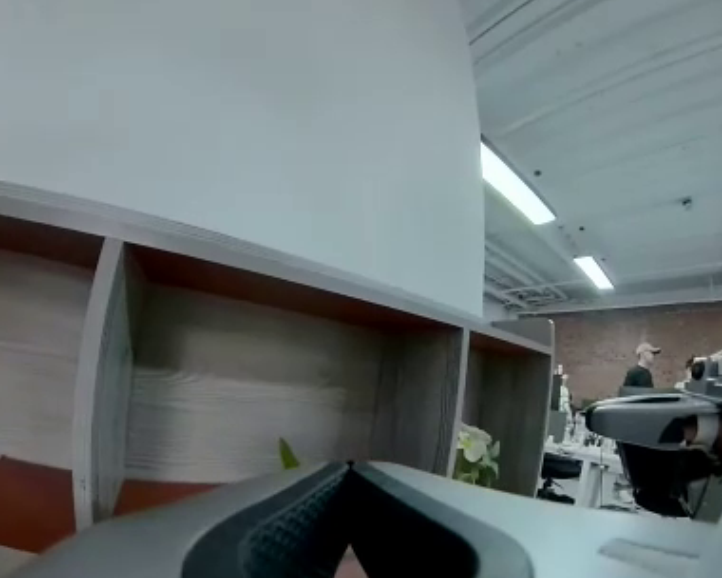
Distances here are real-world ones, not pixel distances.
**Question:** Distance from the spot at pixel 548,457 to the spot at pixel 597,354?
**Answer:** Approx. 238.9 centimetres

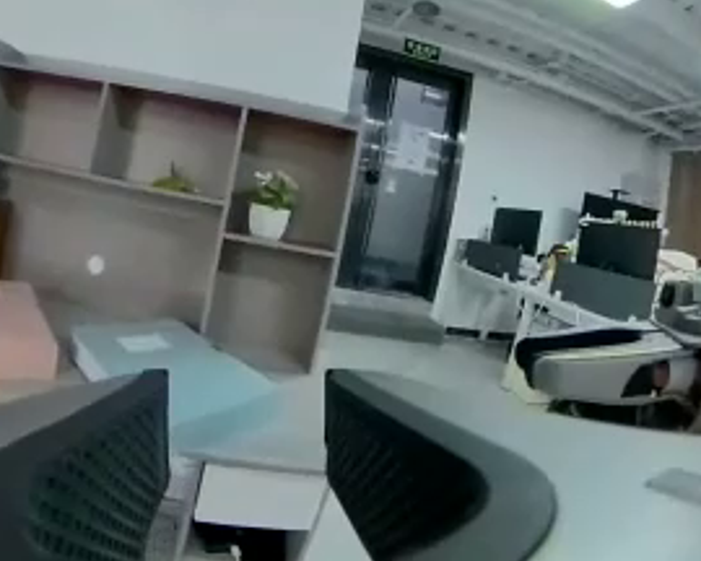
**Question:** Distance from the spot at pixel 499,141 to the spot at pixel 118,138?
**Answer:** Approx. 397.7 centimetres

